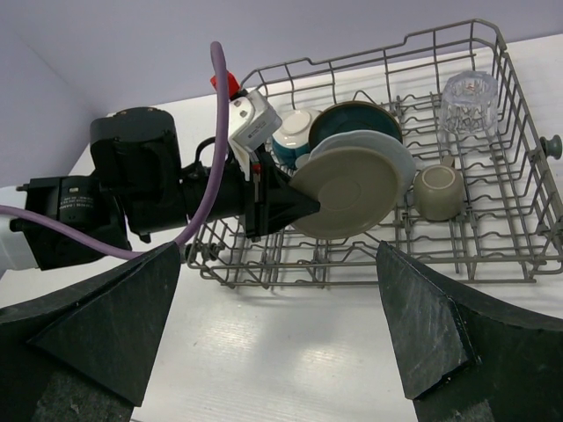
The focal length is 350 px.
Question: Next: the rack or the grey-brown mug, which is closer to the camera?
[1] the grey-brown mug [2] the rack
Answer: [1] the grey-brown mug

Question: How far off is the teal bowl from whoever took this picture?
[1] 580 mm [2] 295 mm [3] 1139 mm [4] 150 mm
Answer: [1] 580 mm

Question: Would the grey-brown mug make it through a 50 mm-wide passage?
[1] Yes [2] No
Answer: [2] No

